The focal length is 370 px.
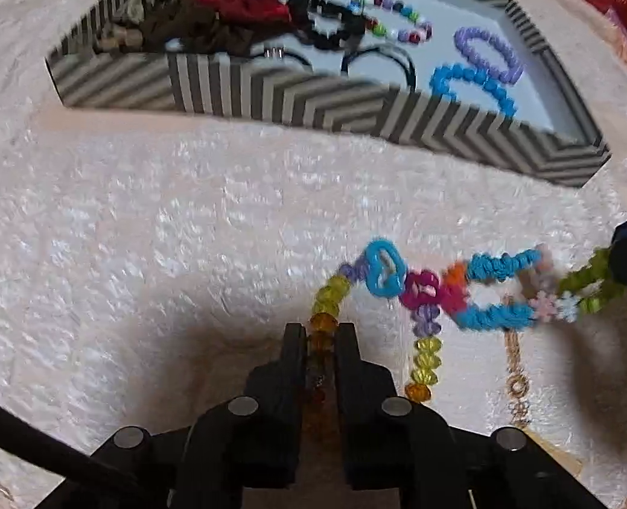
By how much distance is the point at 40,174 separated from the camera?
0.148m

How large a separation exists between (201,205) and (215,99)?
55 mm

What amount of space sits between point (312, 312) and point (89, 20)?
215 mm

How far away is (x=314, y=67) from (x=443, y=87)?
0.267ft

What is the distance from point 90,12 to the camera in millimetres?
162

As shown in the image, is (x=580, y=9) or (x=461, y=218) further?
(x=580, y=9)

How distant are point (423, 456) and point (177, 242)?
120mm

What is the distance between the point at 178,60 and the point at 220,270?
9.6 cm

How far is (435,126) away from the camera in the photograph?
0.551 ft

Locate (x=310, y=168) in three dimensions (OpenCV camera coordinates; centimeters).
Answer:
(-0.1, -4.0, 17.0)

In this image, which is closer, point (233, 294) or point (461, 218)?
point (233, 294)

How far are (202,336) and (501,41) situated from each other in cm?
32.2

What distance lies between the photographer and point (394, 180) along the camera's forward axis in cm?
17.4

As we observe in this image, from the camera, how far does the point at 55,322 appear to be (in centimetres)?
12.0

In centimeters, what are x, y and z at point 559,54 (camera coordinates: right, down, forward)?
(27.3, -22.0, 30.1)

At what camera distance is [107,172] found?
0.154m

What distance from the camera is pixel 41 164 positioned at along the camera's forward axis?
151mm

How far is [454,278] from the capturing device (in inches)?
5.93

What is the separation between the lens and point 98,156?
0.516 feet

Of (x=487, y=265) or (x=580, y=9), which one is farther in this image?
(x=580, y=9)

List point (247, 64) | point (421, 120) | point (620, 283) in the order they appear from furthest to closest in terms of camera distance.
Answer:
point (421, 120) → point (247, 64) → point (620, 283)

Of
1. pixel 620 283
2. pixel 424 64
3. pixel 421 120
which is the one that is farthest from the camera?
pixel 424 64

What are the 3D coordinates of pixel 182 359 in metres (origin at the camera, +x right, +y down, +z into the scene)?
(-0.047, 0.038, 0.124)
